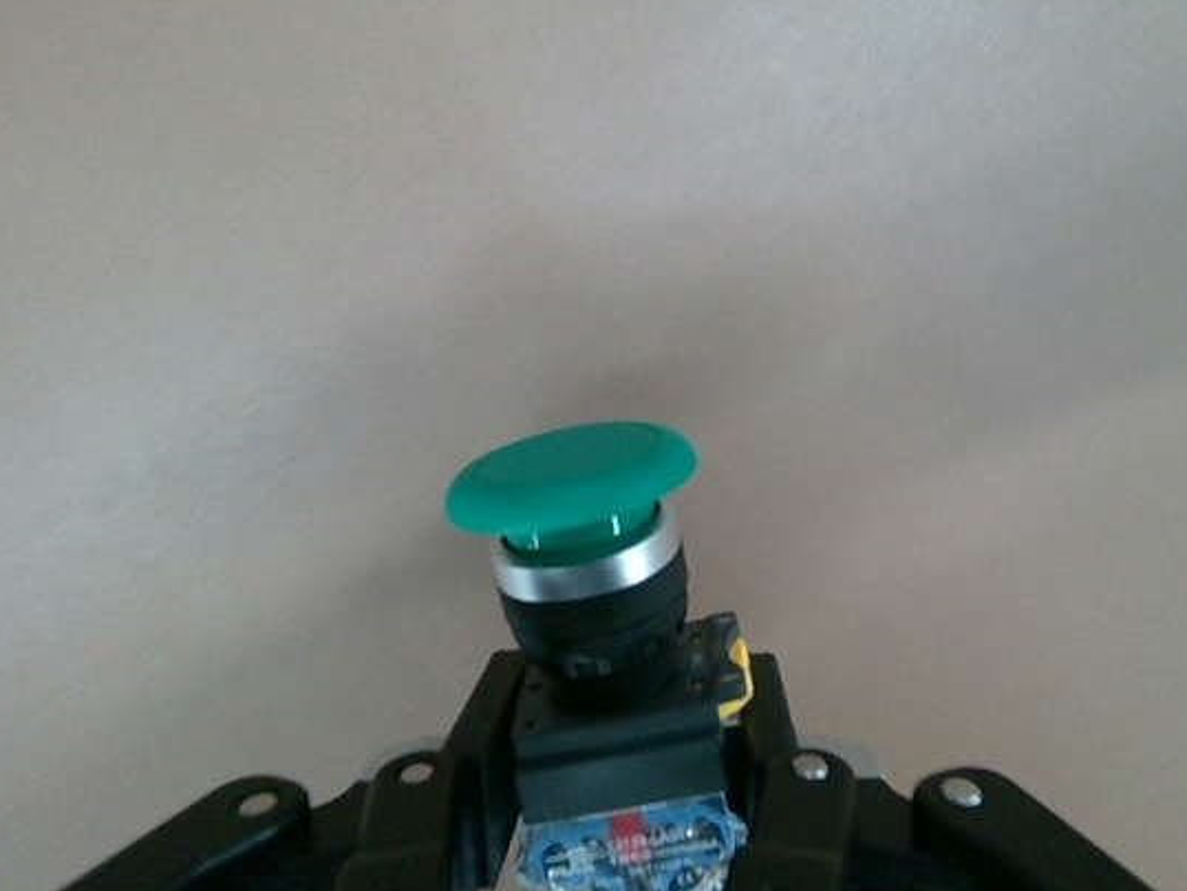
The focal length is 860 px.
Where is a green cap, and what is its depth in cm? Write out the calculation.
Position in the image: (579, 486)
Edge pixels: (448, 520), (696, 465)
Apparent size = √((696 − 448)² + (520 − 465)²) = 254 px
Physical size ≈ 4.0 cm
Depth = focal length × physical size ÷ apparent size = 860 × 4.0 ÷ 254 = 13.5 cm
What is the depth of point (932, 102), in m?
0.247
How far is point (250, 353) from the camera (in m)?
0.271
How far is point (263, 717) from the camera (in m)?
0.301
